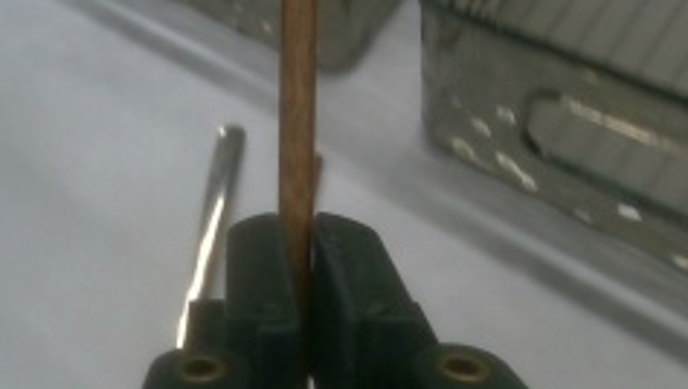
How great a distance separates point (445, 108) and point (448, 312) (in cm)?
6.2

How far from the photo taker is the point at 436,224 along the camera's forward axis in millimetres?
212

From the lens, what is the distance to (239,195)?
223mm

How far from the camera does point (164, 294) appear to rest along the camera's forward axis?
0.693ft

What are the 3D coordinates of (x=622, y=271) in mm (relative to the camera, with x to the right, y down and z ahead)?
(81, 23, 202)

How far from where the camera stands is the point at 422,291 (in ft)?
0.671

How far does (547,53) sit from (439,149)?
80 millimetres

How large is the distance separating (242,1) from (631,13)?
0.131 m

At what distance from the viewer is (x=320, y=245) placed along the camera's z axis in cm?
8.8

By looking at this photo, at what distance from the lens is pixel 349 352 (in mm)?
73

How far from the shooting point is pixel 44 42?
258mm

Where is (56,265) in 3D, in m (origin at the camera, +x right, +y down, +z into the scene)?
(-0.106, 0.026, 0.219)

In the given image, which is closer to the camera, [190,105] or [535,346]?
[535,346]

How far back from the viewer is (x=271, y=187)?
223 mm

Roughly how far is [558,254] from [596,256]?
0.010 meters

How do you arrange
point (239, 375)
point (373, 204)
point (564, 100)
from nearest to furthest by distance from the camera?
point (239, 375) → point (564, 100) → point (373, 204)

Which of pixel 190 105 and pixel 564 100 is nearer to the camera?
pixel 564 100
